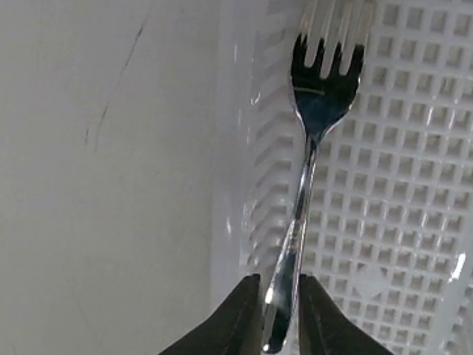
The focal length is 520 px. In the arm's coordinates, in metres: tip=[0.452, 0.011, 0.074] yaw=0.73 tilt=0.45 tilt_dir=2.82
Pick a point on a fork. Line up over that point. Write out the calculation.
Fork: pixel (329, 49)
Going straight down, the gripper lands at: (311, 210)
Gap right in the picture ≈ 0.005 m
Gap up in the picture ≈ 0.058 m
Picture right, in the arm's axes = (cos(yaw), sin(yaw)) = (cos(0.73), sin(0.73)) = (0.745, 0.667)
Picture up, in the arm's axes = (-sin(yaw), cos(yaw)) = (-0.667, 0.745)
Move = gap right * picture right + gap up * picture up = 0.005 * (0.745, 0.667) + 0.058 * (-0.667, 0.745) = (-0.035, 0.047) m
New position = tip + move = (0.452, 0.011) + (-0.035, 0.047) = (0.417, 0.058) m
Length of the move = sqrt((-0.035)^2 + 0.047^2) = 0.059 m
Lined up before moving (within 0.02 m)? 0.059 >= 0.02, so no
